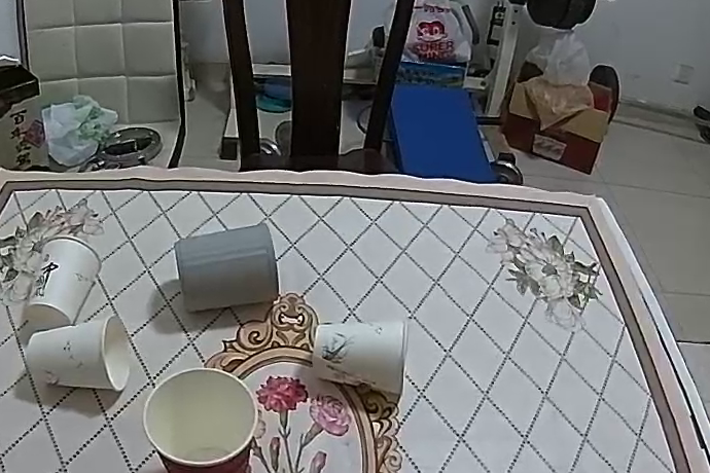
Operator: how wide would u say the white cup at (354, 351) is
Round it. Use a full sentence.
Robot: The true width of the white cup at (354, 351) is 0.06 m.
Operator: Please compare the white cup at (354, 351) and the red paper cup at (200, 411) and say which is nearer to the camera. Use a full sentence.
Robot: Of the red paper cup at (200, 411) and the white cup at (354, 351), the one nearer the lens is the red paper cup.
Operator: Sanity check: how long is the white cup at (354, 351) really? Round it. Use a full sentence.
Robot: The true length of the white cup at (354, 351), not its pixel size, is 0.09 m.
